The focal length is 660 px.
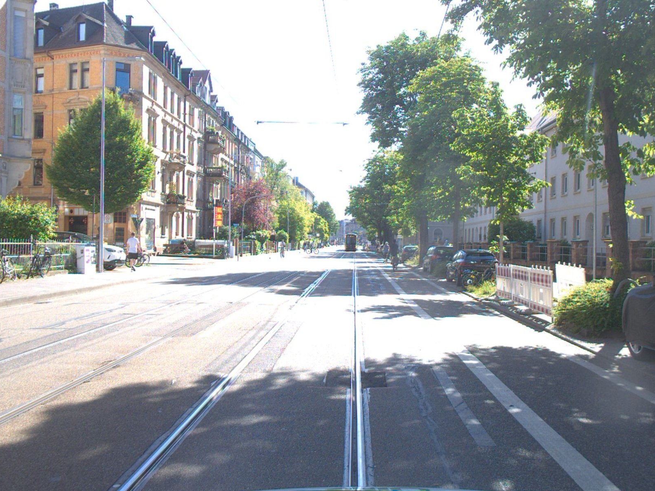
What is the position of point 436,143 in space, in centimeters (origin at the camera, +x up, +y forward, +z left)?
(471, 3177, -524)

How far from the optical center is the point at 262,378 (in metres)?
7.51

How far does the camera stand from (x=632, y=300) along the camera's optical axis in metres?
9.89

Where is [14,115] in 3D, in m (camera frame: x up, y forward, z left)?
(6.14, 32.96, 15.44)

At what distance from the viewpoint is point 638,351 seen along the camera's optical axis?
9.77 m

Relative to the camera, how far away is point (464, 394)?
22.5 feet

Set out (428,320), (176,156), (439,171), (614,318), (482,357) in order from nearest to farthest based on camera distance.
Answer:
(482,357) → (614,318) → (428,320) → (439,171) → (176,156)

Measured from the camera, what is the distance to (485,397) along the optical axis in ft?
22.4

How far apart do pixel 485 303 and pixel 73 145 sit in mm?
26262

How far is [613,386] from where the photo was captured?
7649 millimetres

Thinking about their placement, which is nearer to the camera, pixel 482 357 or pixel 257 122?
pixel 482 357

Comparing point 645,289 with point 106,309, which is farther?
point 106,309

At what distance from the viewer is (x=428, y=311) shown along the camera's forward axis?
1556cm

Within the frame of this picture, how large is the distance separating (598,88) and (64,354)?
1097cm

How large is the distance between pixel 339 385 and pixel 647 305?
16.5 feet

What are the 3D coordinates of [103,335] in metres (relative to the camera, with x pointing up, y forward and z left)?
(-1.38, 10.73, 3.60)

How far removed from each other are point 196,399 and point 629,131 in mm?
10552

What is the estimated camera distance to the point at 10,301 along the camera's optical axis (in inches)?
642

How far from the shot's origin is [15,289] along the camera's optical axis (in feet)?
62.8

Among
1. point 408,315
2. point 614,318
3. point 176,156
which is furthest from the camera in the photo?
point 176,156

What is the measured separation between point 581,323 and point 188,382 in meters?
8.43

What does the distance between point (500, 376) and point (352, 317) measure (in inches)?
234

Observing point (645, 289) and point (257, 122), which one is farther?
point (257, 122)
